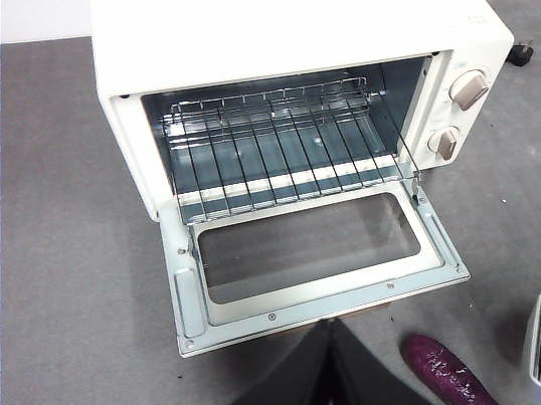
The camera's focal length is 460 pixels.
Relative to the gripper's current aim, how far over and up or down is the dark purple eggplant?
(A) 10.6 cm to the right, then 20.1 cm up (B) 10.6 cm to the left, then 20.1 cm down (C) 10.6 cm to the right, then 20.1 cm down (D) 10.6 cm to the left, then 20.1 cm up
C
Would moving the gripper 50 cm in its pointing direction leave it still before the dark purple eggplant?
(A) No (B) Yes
A
